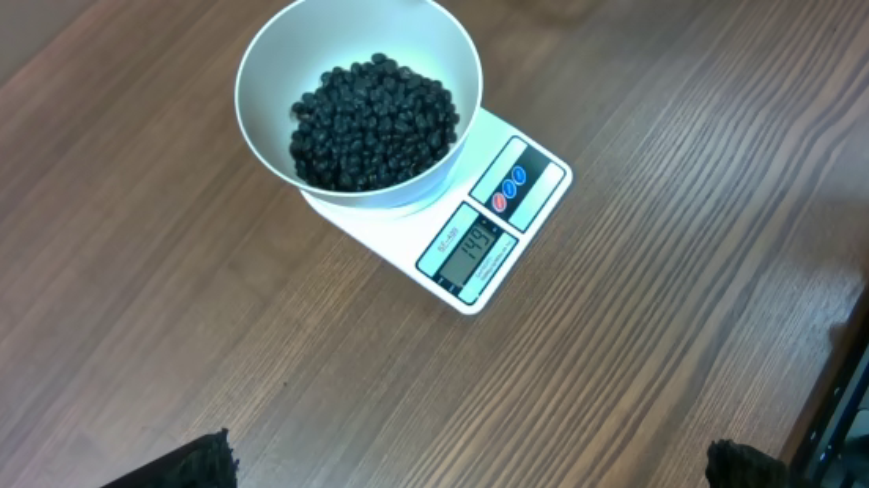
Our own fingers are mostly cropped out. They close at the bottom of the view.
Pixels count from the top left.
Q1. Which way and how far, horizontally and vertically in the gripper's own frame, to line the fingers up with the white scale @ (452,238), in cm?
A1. 2.6 centimeters left, then 7.3 centimeters down

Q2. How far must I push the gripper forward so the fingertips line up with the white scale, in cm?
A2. 30.8 centimeters

